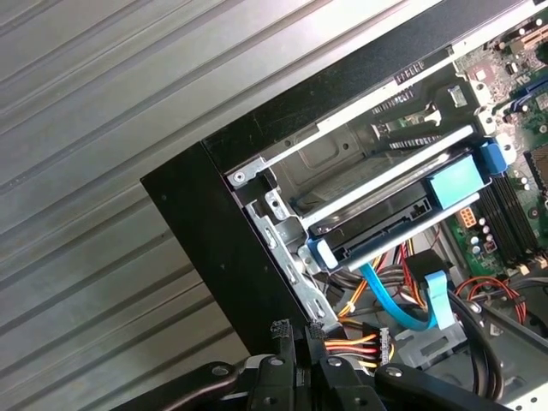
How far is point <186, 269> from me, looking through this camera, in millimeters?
351
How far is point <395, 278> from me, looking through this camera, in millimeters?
295
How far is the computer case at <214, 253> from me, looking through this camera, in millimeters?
169
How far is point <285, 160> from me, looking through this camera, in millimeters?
334
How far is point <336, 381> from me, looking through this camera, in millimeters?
96
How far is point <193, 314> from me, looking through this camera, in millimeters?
357
